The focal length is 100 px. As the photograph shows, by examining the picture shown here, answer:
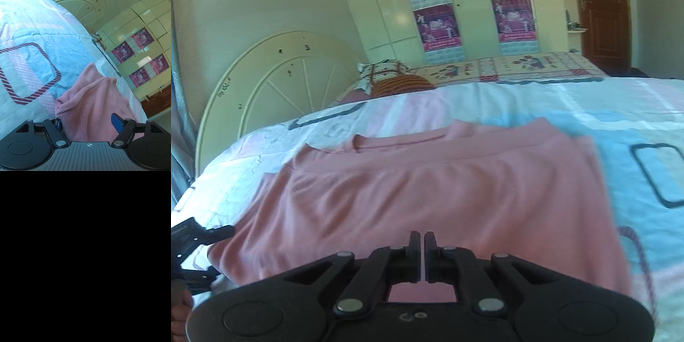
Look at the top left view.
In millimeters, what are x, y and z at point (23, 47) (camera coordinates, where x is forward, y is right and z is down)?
(146, -113, -71)

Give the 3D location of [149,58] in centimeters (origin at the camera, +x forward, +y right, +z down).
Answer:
(191.2, 150.3, -67.5)

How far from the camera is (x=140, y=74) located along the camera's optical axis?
2.169 m

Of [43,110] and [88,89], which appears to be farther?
[88,89]

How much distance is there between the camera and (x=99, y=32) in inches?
84.77

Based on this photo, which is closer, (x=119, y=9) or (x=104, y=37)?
(x=119, y=9)

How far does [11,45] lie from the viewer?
12.6cm

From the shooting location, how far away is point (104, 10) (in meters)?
1.255

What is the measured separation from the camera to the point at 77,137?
0.123 metres

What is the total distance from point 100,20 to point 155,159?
1.993 metres

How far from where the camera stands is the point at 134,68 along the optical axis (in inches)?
85.25

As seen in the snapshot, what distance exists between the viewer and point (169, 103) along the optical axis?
2.440 m

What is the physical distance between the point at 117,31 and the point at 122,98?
7.209ft

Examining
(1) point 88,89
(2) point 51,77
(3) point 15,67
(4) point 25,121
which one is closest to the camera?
(4) point 25,121

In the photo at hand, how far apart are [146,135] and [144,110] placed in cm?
357.9

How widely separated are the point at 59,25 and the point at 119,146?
36.5 centimetres

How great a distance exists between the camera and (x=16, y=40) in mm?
139

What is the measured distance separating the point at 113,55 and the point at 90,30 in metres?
0.863

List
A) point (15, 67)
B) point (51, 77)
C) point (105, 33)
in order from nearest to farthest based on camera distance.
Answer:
1. point (15, 67)
2. point (51, 77)
3. point (105, 33)

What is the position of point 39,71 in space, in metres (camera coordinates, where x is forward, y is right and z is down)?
(0.150, -0.076, -0.024)

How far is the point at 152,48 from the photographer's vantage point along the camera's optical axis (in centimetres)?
179.1

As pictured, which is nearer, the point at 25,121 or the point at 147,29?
the point at 25,121

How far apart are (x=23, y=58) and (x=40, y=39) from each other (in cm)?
8.2
